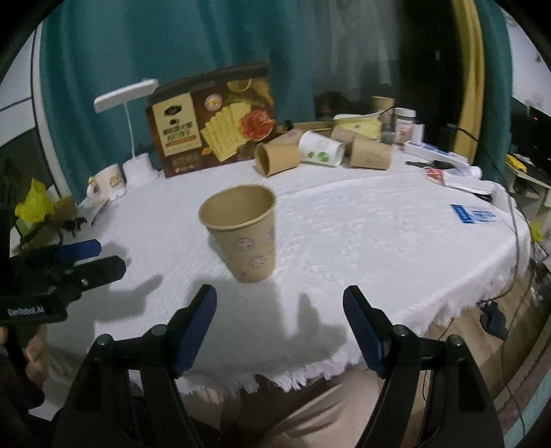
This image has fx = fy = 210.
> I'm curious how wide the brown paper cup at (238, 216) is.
The brown paper cup at (238, 216): about 57 millimetres.
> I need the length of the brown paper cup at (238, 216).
Approximately 99 millimetres.
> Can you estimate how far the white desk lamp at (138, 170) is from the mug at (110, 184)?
It's about 104 millimetres.
